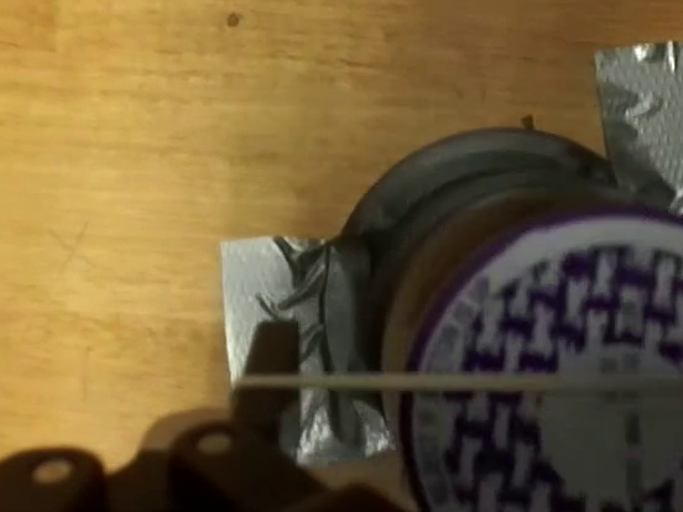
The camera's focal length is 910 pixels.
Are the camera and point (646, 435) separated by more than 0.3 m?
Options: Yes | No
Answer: No
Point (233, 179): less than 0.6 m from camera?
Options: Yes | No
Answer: Yes
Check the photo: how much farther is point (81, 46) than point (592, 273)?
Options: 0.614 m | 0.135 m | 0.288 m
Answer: 0.135 m
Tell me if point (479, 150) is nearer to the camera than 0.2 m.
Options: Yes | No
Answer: No
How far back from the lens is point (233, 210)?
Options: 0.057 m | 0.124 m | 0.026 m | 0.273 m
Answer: 0.273 m
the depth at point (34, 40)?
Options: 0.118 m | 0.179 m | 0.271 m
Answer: 0.271 m
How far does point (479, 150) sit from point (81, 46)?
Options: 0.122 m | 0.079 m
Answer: 0.122 m
